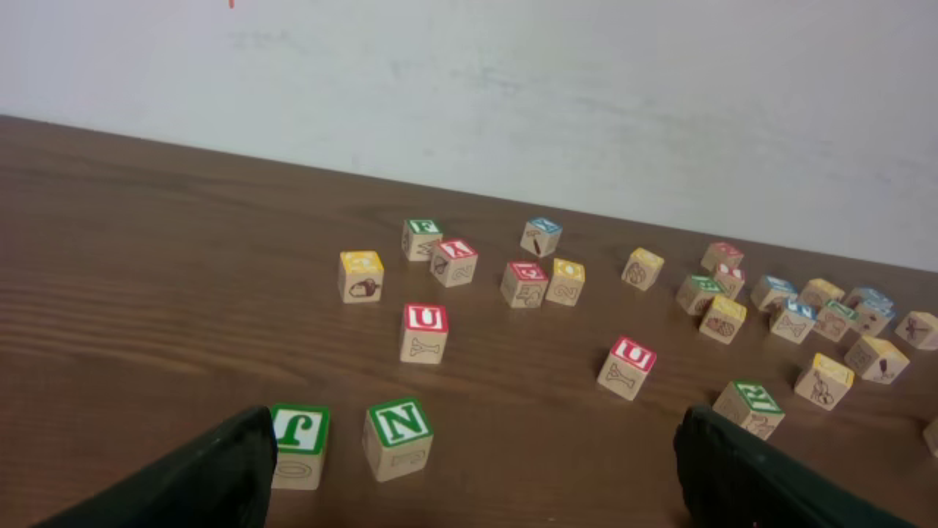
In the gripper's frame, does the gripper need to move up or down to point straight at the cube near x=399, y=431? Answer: down
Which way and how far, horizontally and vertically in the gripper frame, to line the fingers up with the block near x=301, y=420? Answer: left: 89 millimetres; down: 109 millimetres
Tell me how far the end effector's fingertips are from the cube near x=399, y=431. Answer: 173 millimetres
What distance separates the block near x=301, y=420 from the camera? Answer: 248 millimetres
